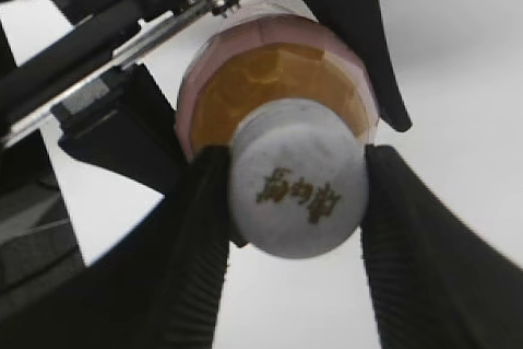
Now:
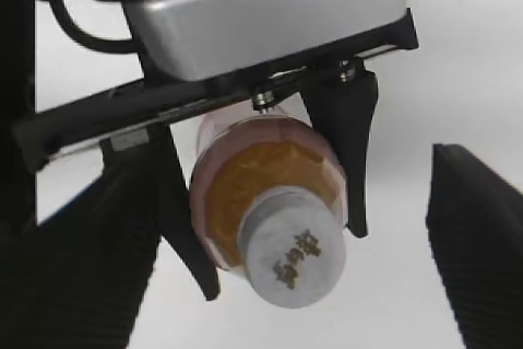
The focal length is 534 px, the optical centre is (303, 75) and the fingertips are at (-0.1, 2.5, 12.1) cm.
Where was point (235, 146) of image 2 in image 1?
[210, 66]
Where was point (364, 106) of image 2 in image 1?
out of view
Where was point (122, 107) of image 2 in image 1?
[59, 58]
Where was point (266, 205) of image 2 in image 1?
[251, 129]
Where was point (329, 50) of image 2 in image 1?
out of view
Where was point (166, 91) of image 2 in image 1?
[102, 21]
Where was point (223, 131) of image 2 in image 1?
[200, 54]
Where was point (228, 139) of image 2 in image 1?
[203, 61]
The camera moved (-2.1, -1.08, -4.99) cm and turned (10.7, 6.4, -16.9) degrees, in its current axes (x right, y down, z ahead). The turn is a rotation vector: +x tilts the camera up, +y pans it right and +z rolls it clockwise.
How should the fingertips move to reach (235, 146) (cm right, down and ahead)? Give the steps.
In image 1: (210, 66)
Lens distortion: small
With the camera's turn undone = (210, 66) rotated by (-10.7, -6.4, 16.9) degrees = (139, 129)
Parallax in x = 139 - 235 = -96 px
Pixels from centre = 139 - 303 = -164 px
Depth = (focal length × move right - pixels from centre × move ahead) / parallax = (534 × (-2.1) - (-164) × (-4.99)) / (-96) = (-1121.4 - 818.36) / (-96) = -1939.76 / (-96) = 20.2 cm
Right of the camera = (x - centre x) × depth / focal length = (235 - 303) × 20.2 / 534 = -2.6 cm
Down from the camera = (y - centre y) × depth / focal length = (146 - 75) × 20.2 / 534 = 2.7 cm
Offset = (right, down, depth) - fingertips = (-2.6, 2.7, 20.2) - (-0.1, 2.5, 12.1) = (-2.5, 0.2, 8.1) cm
Is that point where the fingertips would close? no
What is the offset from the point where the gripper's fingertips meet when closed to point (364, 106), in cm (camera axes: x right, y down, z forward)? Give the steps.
In image 1: out of view, so can't triangulate
Depth ≈ 21.5 cm
Right of the camera = (x - centre x) × depth / focal length = (364 - 303) × 21.5 / 534 = 2.5 cm
Down from the camera = (y - centre y) × depth / focal length = (106 - 75) × 21.5 / 534 = 1.2 cm
Offset = (right, down, depth) - fingertips = (2.5, 1.2, 21.5) - (-0.1, 2.5, 12.1) = (2.6, -1.3, 9.4) cm
Is that point where the fingertips would close? no
